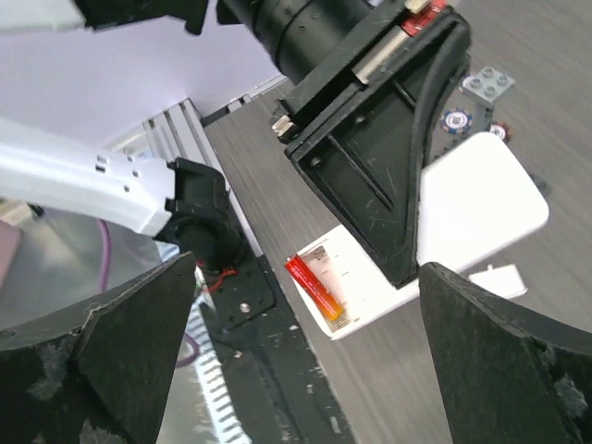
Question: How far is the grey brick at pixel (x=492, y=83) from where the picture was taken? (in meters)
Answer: 0.353 meters.

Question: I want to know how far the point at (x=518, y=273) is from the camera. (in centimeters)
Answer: 40.9 centimeters.

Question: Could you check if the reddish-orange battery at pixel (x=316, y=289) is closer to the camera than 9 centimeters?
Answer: Nope.

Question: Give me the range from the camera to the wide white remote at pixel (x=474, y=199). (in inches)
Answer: 7.4 inches.

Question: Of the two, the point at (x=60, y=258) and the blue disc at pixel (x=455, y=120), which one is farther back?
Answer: The point at (x=60, y=258).

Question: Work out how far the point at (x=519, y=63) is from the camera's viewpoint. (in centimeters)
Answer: 53.3 centimeters.

